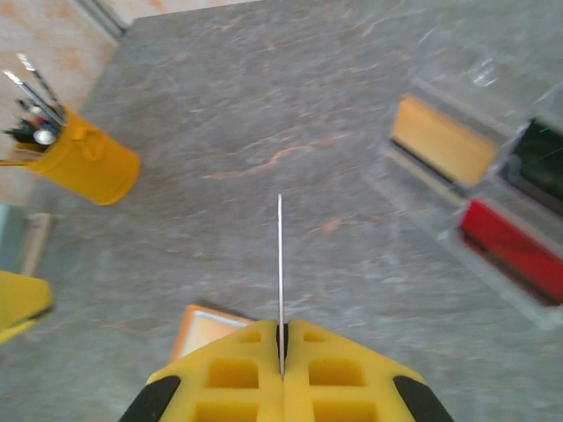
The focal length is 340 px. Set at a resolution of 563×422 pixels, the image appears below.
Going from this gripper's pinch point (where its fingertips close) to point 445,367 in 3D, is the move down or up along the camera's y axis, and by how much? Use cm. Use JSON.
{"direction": "down", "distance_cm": 8.7}

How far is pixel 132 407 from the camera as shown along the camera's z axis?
54mm

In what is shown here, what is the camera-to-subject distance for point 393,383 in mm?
60

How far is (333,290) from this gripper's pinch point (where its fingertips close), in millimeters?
232

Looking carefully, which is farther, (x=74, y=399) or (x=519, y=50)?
(x=74, y=399)

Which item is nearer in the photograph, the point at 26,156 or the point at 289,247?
the point at 289,247

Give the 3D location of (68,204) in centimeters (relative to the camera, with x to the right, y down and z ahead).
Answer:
(-33.9, -0.6, 53.2)

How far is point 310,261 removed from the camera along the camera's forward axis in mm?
337

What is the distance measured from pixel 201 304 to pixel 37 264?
0.305 m

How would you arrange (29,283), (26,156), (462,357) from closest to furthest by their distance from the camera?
(29,283)
(462,357)
(26,156)

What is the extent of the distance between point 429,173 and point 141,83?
51.0 cm

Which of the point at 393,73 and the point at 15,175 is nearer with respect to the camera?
the point at 393,73

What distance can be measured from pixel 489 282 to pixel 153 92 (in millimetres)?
537

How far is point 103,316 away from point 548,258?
44.7 centimetres

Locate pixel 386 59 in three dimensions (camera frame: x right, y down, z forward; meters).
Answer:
(0.118, -0.173, 0.398)

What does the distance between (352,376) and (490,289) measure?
0.248 meters

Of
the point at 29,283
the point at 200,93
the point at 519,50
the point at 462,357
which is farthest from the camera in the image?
the point at 200,93

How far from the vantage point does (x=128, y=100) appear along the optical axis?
58.1 centimetres

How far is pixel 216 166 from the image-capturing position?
1.436 feet

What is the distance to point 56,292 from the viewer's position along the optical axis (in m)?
0.464

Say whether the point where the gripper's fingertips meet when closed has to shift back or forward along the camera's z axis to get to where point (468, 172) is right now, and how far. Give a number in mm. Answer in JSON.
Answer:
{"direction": "forward", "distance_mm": 165}

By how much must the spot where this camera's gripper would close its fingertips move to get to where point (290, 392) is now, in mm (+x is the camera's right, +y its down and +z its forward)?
(1, -3, -33)

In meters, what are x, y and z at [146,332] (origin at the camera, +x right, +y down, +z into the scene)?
(-0.154, 0.139, 0.380)

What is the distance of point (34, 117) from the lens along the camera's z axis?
0.393 m

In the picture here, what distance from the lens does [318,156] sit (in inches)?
15.03

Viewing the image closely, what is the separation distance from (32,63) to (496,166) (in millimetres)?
743

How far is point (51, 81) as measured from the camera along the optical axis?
639 millimetres
